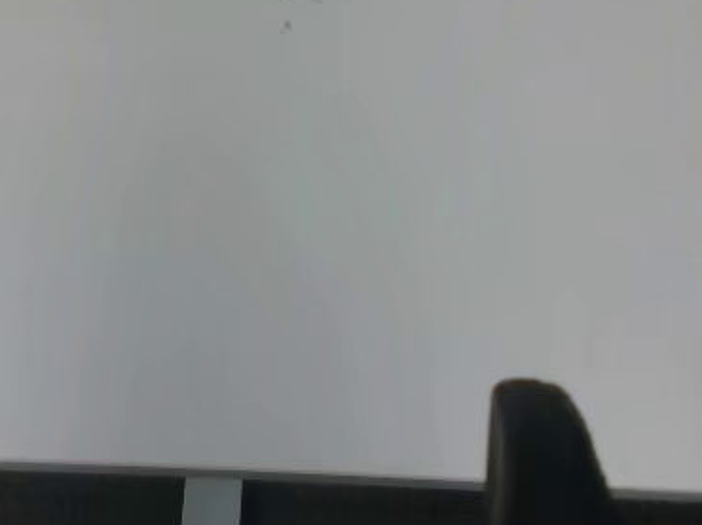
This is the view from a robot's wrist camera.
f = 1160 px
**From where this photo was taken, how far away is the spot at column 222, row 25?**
~56.5 centimetres.

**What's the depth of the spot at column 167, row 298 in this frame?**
~51.2 centimetres.

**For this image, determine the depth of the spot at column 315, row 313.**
~51.0 centimetres.

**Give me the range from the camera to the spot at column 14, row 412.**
~49.3 centimetres.

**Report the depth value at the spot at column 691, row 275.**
~51.9 centimetres.

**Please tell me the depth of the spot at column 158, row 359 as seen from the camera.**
~50.2 centimetres.

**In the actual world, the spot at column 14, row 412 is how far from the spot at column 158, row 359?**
~6.4 centimetres.

